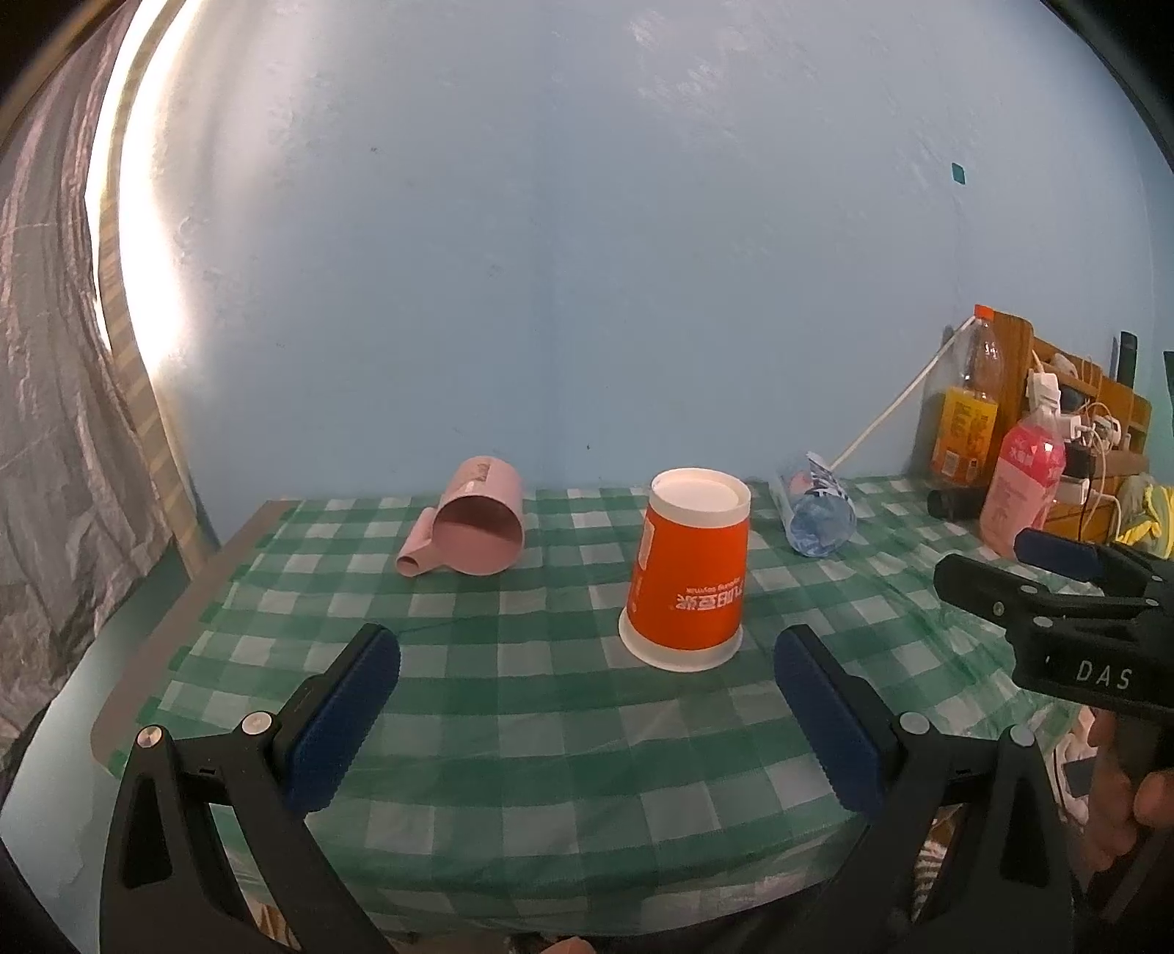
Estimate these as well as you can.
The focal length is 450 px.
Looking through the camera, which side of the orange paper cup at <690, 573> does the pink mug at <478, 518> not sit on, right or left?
right
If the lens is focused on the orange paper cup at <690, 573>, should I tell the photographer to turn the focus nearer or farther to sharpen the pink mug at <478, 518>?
farther
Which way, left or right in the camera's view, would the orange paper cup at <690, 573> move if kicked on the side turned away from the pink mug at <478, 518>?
left
